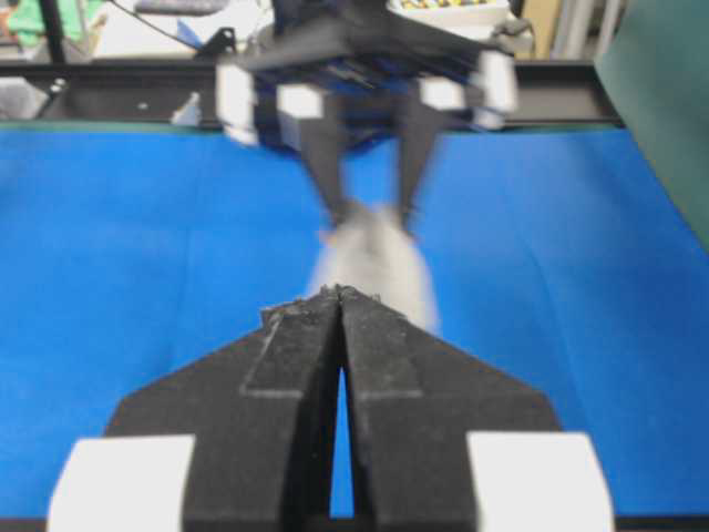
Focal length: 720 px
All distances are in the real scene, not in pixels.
(1) Q: distance between the point at (x=142, y=343) and the point at (x=85, y=38)?
Solution: 23.9 in
(2) Estimate the camera's range to the point at (x=142, y=343).
Solution: 20.0 in
(3) Depth of the point at (x=33, y=367) from the viewer?
Solution: 19.2 in
(4) Given the point at (x=264, y=367) and the point at (x=700, y=212), return the one closer to the camera.
Solution: the point at (x=264, y=367)
(5) Is the point at (x=85, y=38) at less than 20 in from the camera?
Solution: nope
(6) Which has more distance from the camera: the point at (x=651, y=144) or the point at (x=209, y=264)?
Solution: the point at (x=651, y=144)
